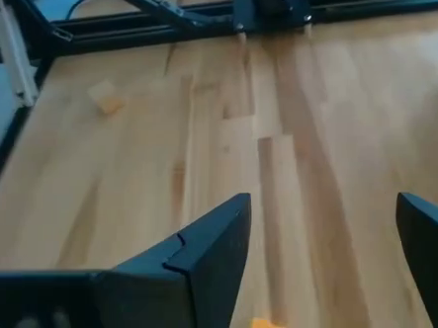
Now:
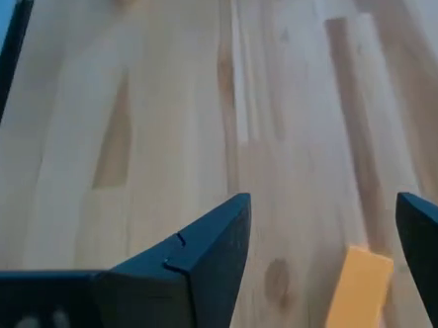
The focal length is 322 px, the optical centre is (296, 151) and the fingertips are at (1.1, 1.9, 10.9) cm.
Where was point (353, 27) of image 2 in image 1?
[278, 145]
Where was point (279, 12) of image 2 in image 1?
[224, 130]
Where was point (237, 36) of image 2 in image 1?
[191, 147]
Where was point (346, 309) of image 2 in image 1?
out of view
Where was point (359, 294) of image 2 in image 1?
out of view
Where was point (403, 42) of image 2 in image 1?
[312, 159]
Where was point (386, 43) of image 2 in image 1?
[299, 159]
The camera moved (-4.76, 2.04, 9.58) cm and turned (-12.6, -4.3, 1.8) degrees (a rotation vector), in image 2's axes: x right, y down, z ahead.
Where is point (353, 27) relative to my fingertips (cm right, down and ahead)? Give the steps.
Same point in image 1: (278, 145)
Lens distortion: small
Corrected for the turn = (278, 145) rotated by (12.6, 4.3, -1.8) degrees = (301, 73)
Disparity in x = 301 - 353 = -52 px
Pixels from centre = 301 - 296 = 5 px
Depth = (focal length · move right - pixels from centre · move ahead) / disparity = (322 · (-4.76) - 5 · 9.58) / (-52) = (-1532.72 - 47.9) / (-52) = -1580.62 / (-52) = 30.4 cm
Right of the camera = (x - centre x) · depth / focal length = (353 - 296) · 30.4 / 322 = 5.4 cm
Down from the camera = (y - centre y) · depth / focal length = (27 - 151) · 30.4 / 322 = -11.7 cm
Offset = (right, down, depth) - fingertips = (5.4, -11.7, 30.4) - (1.1, 1.9, 10.9) = (4.3, -13.6, 19.5) cm
Would closing now pinch that exact spot? no
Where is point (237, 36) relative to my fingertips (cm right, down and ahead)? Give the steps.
Same point in image 1: (191, 147)
Lens distortion: small
Corrected for the turn = (191, 147) rotated by (12.6, 4.3, -1.8) degrees = (214, 79)
Disparity in y = 79 - 36 = 43 px
Pixels from centre = 79 - 151 = -72 px
Depth = (focal length · move down - pixels from centre · move ahead) / disparity = (322 · 2.04 - (-72) · 9.58) / 43 = (656.88 - (-689.76)) / 43 = 1346.64 / 43 = 31.3 cm
Right of the camera = (x - centre x) · depth / focal length = (237 - 296) · 31.3 / 322 = -5.7 cm
Down from the camera = (y - centre y) · depth / focal length = (36 - 151) · 31.3 / 322 = -11.2 cm
Offset = (right, down, depth) - fingertips = (-5.7, -11.2, 31.3) - (1.1, 1.9, 10.9) = (-6.8, -13.1, 20.4) cm
Would closing now pinch that exact spot? no
